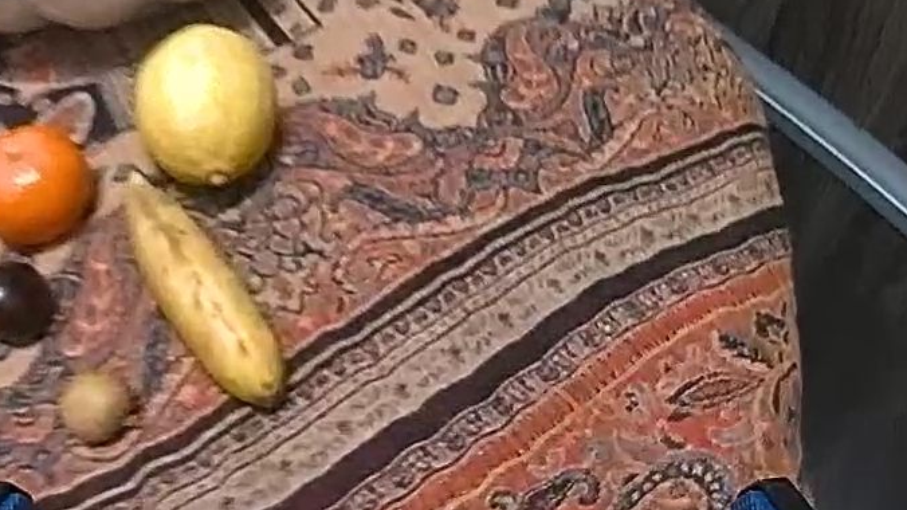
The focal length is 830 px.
**To crop the lemon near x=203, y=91 out of the photo while keeping the banana, which edge should you trim from: bottom or top? Format: JSON**
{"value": "top"}

**Printing this photo line by line beginning at the top, would the lemon start printing earlier than the banana? Format: JSON**
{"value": "yes"}

**Suppose a camera move to centre the banana is too large. Which side of centre will the banana end up on, right or left? Format: JSON**
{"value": "right"}

